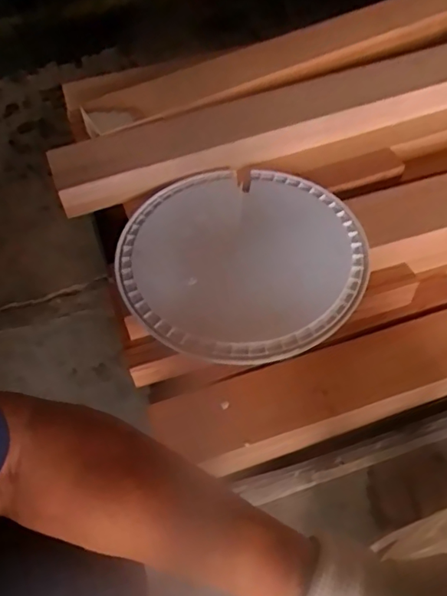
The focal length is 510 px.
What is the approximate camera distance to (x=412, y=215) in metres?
0.657

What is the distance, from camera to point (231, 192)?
684mm

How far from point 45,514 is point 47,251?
34.42 inches

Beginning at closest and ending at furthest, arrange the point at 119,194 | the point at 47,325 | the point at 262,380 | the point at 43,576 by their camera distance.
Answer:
the point at 43,576 < the point at 262,380 < the point at 119,194 < the point at 47,325

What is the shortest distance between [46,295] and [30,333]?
3.40 inches

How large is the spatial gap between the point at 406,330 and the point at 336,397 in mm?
138

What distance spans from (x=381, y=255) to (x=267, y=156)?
0.217 metres

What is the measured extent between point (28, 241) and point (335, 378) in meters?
0.794

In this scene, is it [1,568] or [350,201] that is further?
[350,201]

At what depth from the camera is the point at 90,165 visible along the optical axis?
70.2 cm

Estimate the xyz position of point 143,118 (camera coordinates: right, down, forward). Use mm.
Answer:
(-113, -252, 747)

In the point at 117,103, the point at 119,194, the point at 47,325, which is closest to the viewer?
the point at 119,194

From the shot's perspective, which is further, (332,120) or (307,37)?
(307,37)

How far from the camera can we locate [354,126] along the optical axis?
754 millimetres

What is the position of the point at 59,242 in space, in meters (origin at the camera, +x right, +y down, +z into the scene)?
(-0.353, -0.119, 1.108)

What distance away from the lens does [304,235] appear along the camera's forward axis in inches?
24.99

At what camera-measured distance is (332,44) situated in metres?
0.814

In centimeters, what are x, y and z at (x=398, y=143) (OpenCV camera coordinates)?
(24.7, -21.7, 75.5)

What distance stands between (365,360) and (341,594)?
38.4cm

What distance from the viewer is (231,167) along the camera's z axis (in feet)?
2.373

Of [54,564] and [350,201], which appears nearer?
[54,564]

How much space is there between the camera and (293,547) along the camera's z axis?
303 mm

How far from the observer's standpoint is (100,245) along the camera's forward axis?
107.6 centimetres
